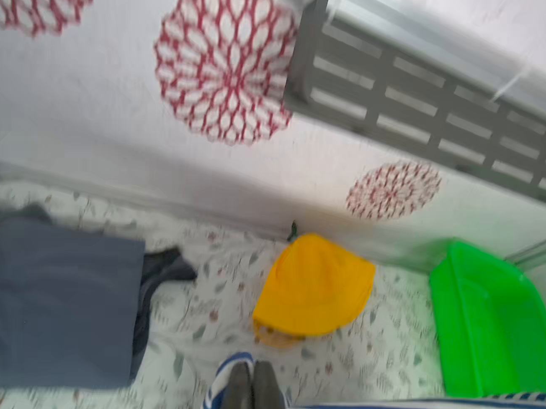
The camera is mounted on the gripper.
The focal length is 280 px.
Which object has the greater depth, the point at (157, 260) or the point at (149, 18)?
(A) the point at (149, 18) (B) the point at (157, 260)
-> B
Is the point at (148, 41) further back in the scene than the point at (53, 157)?
(A) Yes (B) No
-> B
Would you say the point at (537, 173) or the point at (534, 307) is farther from the camera?
(A) the point at (537, 173) (B) the point at (534, 307)
-> B
